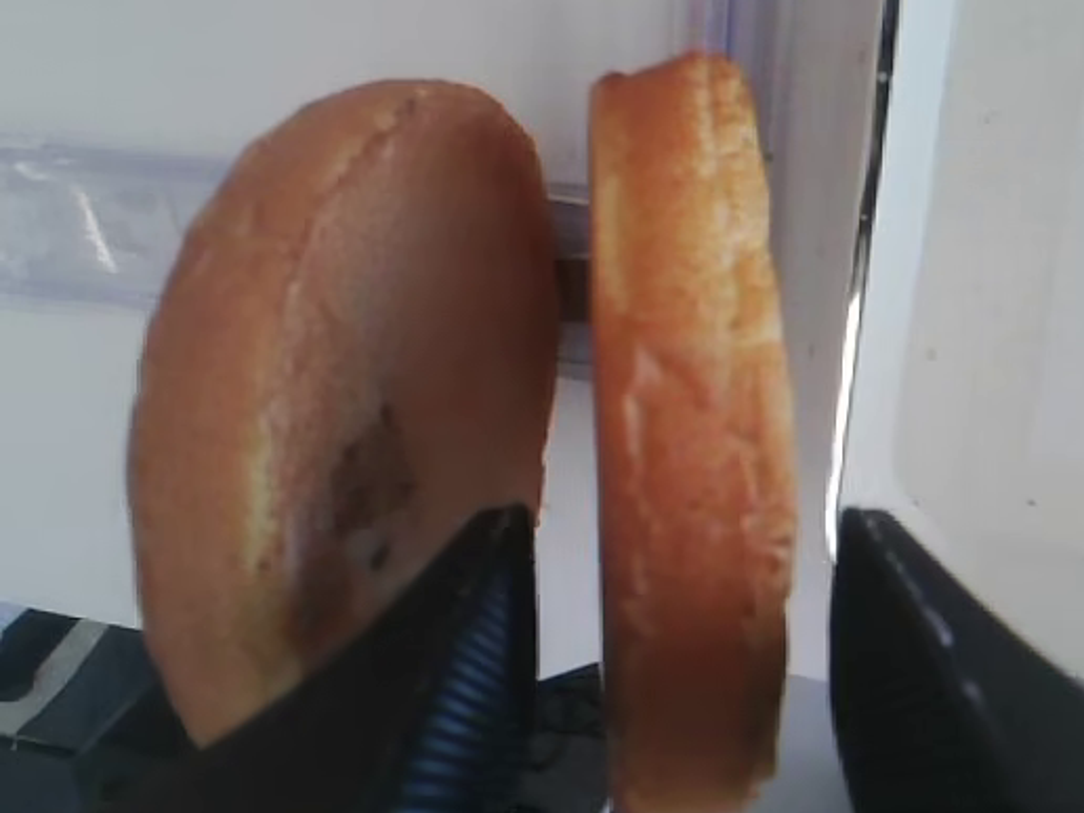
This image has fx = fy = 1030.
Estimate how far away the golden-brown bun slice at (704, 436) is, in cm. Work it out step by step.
Actual span ≈ 1.8 cm
Opposite edges: (599, 440), (790, 433)
Apparent span = √((790 - 599)² + (440 - 433)²) = 191 px
Distance = focal length × actual span / apparent span = 1030 × 1.8 / 191 = 9.7 cm
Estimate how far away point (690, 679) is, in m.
0.097
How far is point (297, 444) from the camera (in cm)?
10.8
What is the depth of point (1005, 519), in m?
0.196
